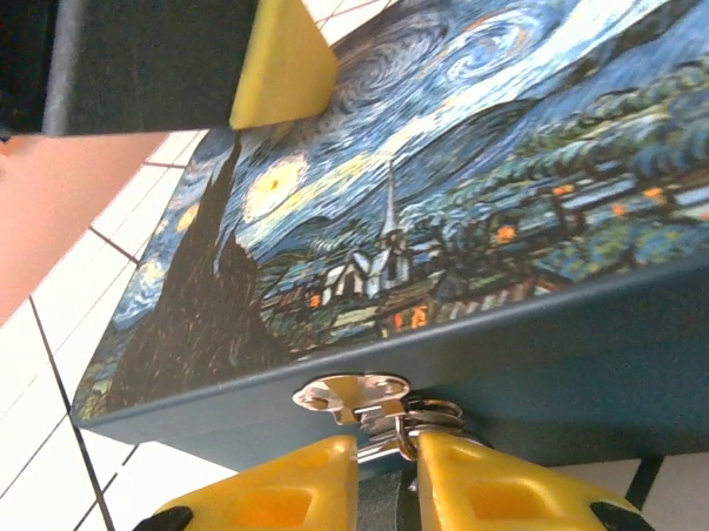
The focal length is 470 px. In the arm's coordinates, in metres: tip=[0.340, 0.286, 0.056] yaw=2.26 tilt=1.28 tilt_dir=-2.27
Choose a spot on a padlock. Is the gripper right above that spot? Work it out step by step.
Padlock: at (400, 442)
Spot straight below the gripper: (386, 458)
Error right in the picture ≈ 0.005 m
Error up in the picture ≈ 0.001 m
Picture right, in the arm's axes = (cos(yaw), sin(yaw)) = (cos(2.26), sin(2.26)) = (-0.636, 0.772)
Picture up, in the arm's axes = (-sin(yaw), cos(yaw)) = (-0.772, -0.636)
Move = error right × picture right + error up × picture up = 0.005 × (-0.636, 0.772) + 0.001 × (-0.772, -0.636) = (-0.004, 0.003) m
Target = tip + move = (0.340, 0.286) + (-0.004, 0.003) = (0.336, 0.289) m
Length of the move = √((-0.004)² + 0.003²) = 0.005 m
Lined up (within 0.02 m)? 0.005 < 0.02, so yes
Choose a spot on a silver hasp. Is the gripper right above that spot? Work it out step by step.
Silver hasp: at (354, 394)
Spot straight below the gripper: (386, 458)
Error right in the picture ≈ 0.005 m (measured in the arm's xy plane; from this camera angle, the point appears left of the landing spot)
Error up in the picture ≈ 0.003 m
Picture right, in the arm's axes = (cos(yaw), sin(yaw)) = (cos(2.26), sin(2.26)) = (-0.636, 0.772)
Picture up, in the arm's axes = (-sin(yaw), cos(yaw)) = (-0.772, -0.636)
Move = error right × picture right + error up × picture up = 0.005 × (-0.636, 0.772) + 0.003 × (-0.772, -0.636) = (-0.005, 0.002) m
Target = tip + move = (0.340, 0.286) + (-0.005, 0.002) = (0.335, 0.288) m
Length of the move = √((-0.005)² + 0.002²) = 0.005 m
Lined up (within 0.02 m)? 0.005 < 0.02, so yes
